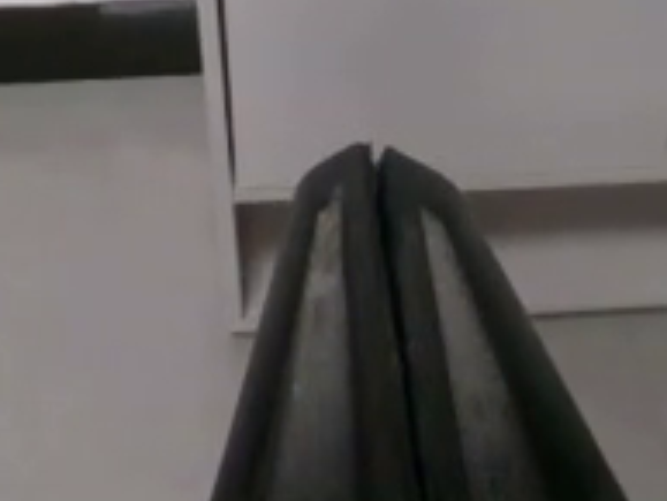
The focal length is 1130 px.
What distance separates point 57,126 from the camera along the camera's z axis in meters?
0.727

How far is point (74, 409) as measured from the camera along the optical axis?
0.610 meters

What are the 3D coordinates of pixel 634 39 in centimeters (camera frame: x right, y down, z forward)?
(13.1, -9.3, 49.7)

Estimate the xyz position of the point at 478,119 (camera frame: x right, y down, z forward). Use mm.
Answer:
(66, -61, 525)

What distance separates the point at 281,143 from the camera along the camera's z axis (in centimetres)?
51.9

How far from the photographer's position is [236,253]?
586 mm

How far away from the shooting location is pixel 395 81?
49.9cm

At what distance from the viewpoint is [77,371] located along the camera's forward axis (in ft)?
2.050

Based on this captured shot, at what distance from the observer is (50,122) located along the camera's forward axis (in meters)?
0.728

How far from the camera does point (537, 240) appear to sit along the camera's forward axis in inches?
26.25

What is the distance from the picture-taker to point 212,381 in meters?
0.623
